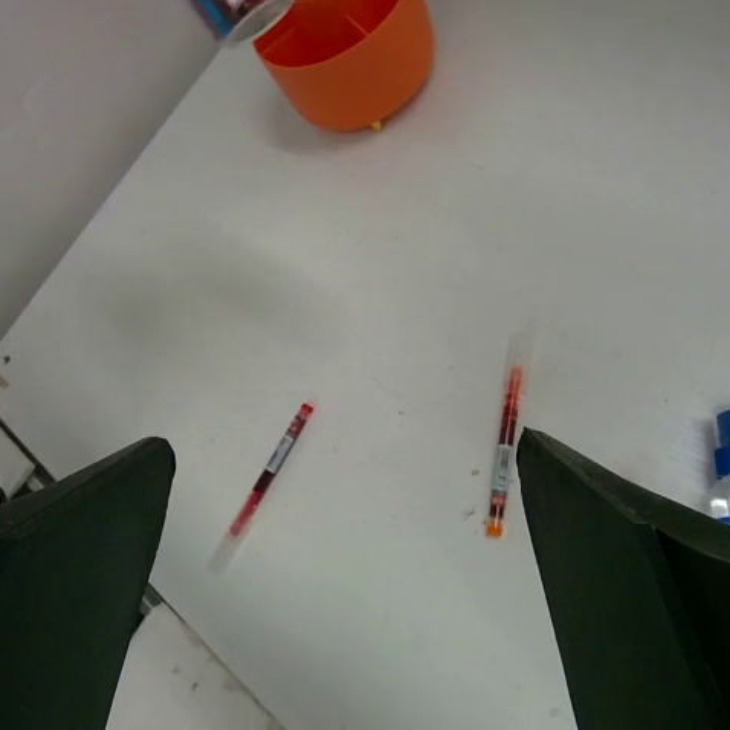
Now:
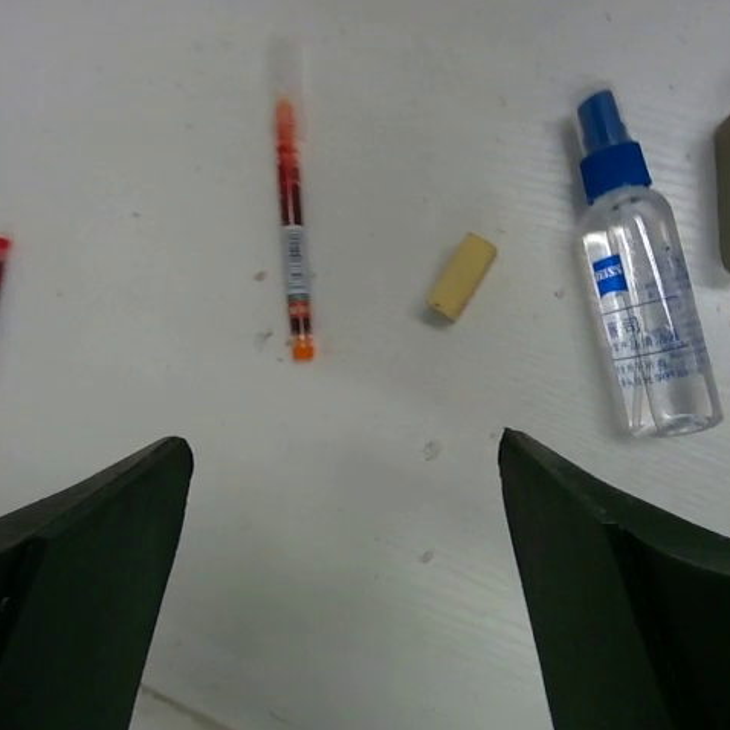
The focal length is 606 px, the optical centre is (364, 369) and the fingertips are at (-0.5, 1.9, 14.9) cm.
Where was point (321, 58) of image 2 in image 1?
[547, 348]
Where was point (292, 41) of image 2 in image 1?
[529, 335]
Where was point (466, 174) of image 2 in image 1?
[632, 440]
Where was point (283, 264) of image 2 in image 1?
[493, 469]
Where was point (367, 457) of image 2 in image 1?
[523, 619]
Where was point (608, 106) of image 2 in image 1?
out of view
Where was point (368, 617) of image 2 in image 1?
out of view
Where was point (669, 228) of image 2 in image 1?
out of view
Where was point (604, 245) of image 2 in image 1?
[724, 508]
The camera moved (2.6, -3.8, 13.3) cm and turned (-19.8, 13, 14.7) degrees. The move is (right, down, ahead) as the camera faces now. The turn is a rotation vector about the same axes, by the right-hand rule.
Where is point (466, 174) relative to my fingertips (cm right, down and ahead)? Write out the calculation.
Same point in image 1: (632, 440)
Lens distortion: small
With the camera's turn undone = (632, 440) rotated by (19.8, -13, -14.7) degrees = (469, 180)
Disparity in y = 180 − 174 = 6 px, too small to triangulate
Depth by eye ≈ 25.2 cm
Right of the camera = (x − centre x) × depth / focal length = (466 − 364) × 25.2 / 606 = 4.2 cm
Down from the camera = (y − centre y) × depth / focal length = (174 − 369) × 25.2 / 606 = -8.1 cm
Offset = (right, down, depth) − fingertips = (4.2, -8.1, 25.2) − (-0.5, 1.9, 14.9) = (4.7, -10.0, 10.3) cm
Is that point where the fingertips would close? no
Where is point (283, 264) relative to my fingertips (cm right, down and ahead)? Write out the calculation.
Same point in image 1: (493, 469)
Lens distortion: small
With the camera's turn undone = (493, 469) rotated by (19.8, -13, -14.7) degrees = (348, 241)
Disparity in x = 348 − 283 = 65 px
Pixels from centre = 348 − 364 = -16 px
Depth = (focal length × move right − pixels from centre × move ahead) / disparity = (606 × 2.6 − (-16) × 13.3) / 65 = (1575.6 − (-212.8)) / 65 = 1788.4 / 65 = 27.5 cm
Right of the camera = (x − centre x) × depth / focal length = (283 − 364) × 27.5 / 606 = -3.7 cm
Down from the camera = (y − centre y) × depth / focal length = (264 − 369) × 27.5 / 606 = -4.8 cm
Offset = (right, down, depth) − fingertips = (-3.7, -4.8, 27.5) − (-0.5, 1.9, 14.9) = (-3.2, -6.7, 12.6) cm
Is that point where the fingertips would close? no
